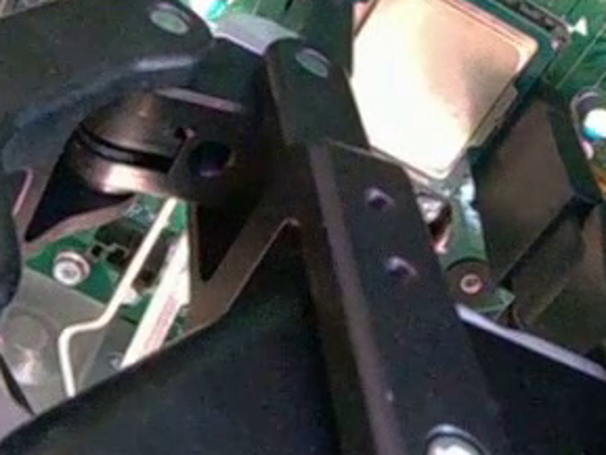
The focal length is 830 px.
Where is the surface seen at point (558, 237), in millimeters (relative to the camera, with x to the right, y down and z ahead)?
(38, 2, 123)

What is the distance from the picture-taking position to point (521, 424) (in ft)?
0.268

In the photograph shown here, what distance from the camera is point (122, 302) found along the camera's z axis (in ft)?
0.603

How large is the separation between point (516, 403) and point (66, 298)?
5.72 inches

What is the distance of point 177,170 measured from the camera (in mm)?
108

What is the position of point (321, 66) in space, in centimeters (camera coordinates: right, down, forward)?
(0.3, -2.2, 11.0)

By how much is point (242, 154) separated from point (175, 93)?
1.2 cm

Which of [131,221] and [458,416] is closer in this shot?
[458,416]

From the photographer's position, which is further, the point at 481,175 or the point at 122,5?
the point at 481,175

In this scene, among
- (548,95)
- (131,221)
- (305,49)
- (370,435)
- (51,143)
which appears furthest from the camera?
(131,221)

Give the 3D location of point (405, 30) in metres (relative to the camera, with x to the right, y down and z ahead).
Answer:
(0.018, -0.035, 0.144)

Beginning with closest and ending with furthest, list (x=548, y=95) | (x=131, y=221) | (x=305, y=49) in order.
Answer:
1. (x=305, y=49)
2. (x=548, y=95)
3. (x=131, y=221)

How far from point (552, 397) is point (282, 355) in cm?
3.0

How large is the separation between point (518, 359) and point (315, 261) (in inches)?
0.98

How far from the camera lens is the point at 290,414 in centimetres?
7.1

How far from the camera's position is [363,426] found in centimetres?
6.7

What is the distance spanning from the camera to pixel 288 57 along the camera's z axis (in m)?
0.109

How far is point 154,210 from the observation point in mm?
182

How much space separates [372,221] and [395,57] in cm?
7.0

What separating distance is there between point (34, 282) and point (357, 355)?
15.1cm

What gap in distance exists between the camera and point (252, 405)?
0.070m

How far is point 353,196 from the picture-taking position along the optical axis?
0.086 meters

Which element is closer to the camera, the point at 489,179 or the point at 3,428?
the point at 3,428
